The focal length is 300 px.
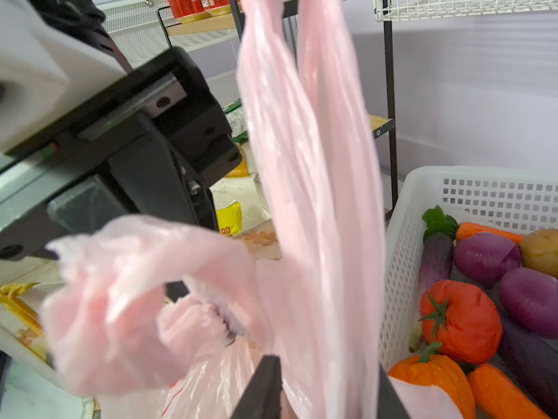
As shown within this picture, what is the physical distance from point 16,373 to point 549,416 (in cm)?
65.0

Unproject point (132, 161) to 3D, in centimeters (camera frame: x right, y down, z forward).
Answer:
(-5.4, -1.7, 12.0)

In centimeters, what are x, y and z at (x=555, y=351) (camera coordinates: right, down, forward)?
(25.5, 12.3, 25.7)

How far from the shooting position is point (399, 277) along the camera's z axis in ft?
1.129

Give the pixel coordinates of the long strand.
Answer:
(318, 166)

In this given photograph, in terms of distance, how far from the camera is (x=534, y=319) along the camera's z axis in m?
0.282

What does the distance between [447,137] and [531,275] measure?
280 millimetres

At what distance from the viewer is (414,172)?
0.434 metres

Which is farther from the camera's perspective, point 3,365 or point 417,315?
point 3,365

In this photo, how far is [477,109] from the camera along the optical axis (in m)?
0.437

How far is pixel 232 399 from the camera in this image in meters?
0.156

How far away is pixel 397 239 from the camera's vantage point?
35.1 centimetres

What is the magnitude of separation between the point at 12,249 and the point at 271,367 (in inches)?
4.23

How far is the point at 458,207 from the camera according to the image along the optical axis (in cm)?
42.7

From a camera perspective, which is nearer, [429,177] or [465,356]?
[465,356]

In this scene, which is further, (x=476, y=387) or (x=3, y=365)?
(x=3, y=365)

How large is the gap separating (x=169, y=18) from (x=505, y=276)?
0.574m

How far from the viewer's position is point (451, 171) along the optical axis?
0.415 m
